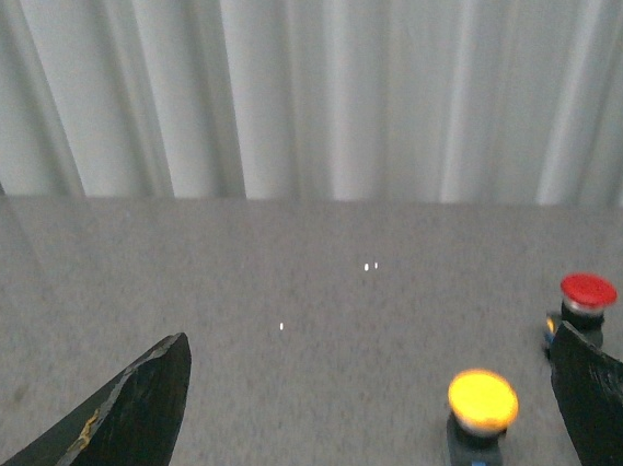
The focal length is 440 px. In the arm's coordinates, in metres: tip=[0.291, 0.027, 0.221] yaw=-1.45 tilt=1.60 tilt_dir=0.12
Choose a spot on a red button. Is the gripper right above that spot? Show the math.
Red button: pixel (587, 301)
Where the gripper would land: below the image
Error right in the image ≈ 0.179 m
Error up in the image ≈ 0.182 m
Image right, in the arm's axes = (cos(yaw), sin(yaw)) = (cos(-1.45), sin(-1.45)) = (0.121, -0.993)
Image up, in the arm's axes = (-sin(yaw), cos(yaw)) = (0.993, 0.121)
Move = error right × image right + error up × image up = 0.179 × (0.121, -0.993) + 0.182 × (0.993, 0.121) = (0.202, -0.156) m
Goal = tip + move = (0.291, 0.027) + (0.202, -0.156) = (0.493, -0.129) m
Length of the move = √(0.202² + (-0.156)²) = 0.255 m
Lined up (within 0.02 m)? 0.255 ≥ 0.02, so no
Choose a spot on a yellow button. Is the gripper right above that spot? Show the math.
Yellow button: pixel (481, 421)
Where the gripper would land: below the image
Error right in the image ≈ 0.072 m
Error up in the image ≈ 0.086 m
Image right, in the arm's axes = (cos(yaw), sin(yaw)) = (cos(-1.45), sin(-1.45)) = (0.121, -0.993)
Image up, in the arm's axes = (-sin(yaw), cos(yaw)) = (0.993, 0.121)
Move = error right × image right + error up × image up = 0.072 × (0.121, -0.993) + 0.086 × (0.993, 0.121) = (0.094, -0.061) m
Goal = tip + move = (0.291, 0.027) + (0.094, -0.061) = (0.385, -0.034) m
Length of the move = √(0.094² + (-0.061)²) = 0.112 m
Lined up (within 0.02 m)? 0.112 ≥ 0.02, so no
